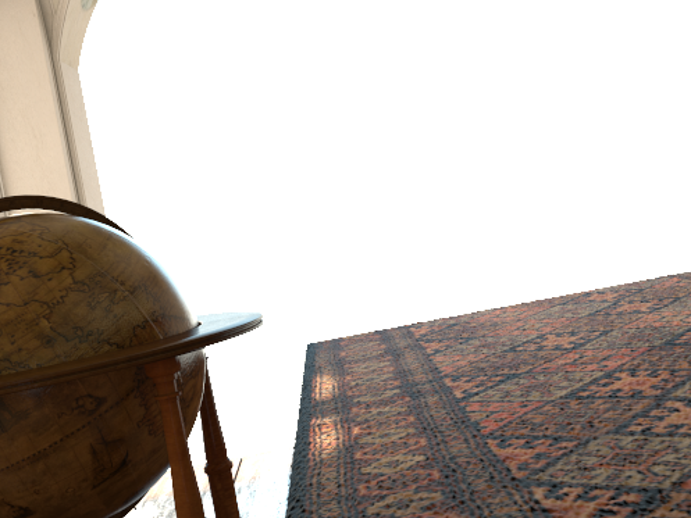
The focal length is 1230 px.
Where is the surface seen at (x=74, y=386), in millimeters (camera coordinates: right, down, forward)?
(-682, 324, 3225)

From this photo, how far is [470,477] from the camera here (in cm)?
523

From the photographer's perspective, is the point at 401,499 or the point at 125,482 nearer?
the point at 125,482

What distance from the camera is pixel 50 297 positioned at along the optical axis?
3.26m

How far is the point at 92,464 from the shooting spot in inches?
130

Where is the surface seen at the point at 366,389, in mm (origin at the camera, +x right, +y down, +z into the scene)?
(145, 874, 8297)

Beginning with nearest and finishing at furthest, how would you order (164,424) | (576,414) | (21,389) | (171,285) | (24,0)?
(21,389) → (164,424) → (171,285) → (576,414) → (24,0)

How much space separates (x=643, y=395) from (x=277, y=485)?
6.25 feet

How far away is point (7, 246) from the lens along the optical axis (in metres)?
3.36

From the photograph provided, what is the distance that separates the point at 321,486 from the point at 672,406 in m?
1.72

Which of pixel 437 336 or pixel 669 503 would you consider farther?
pixel 437 336

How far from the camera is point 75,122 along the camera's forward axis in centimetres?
1929

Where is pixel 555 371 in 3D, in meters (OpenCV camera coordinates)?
(1.29, 0.70, 7.53)

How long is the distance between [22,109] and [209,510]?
13696mm

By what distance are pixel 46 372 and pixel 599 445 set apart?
2.98m

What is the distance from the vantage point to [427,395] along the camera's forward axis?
7.59 meters

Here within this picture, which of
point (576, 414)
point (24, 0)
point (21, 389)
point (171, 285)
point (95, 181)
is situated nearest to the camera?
point (21, 389)

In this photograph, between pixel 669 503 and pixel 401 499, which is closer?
pixel 669 503

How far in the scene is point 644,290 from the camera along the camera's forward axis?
11.0 metres

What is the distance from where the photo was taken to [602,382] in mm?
6831

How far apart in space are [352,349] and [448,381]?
2883 millimetres

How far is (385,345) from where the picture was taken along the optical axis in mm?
10632

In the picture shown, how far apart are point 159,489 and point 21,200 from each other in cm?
309
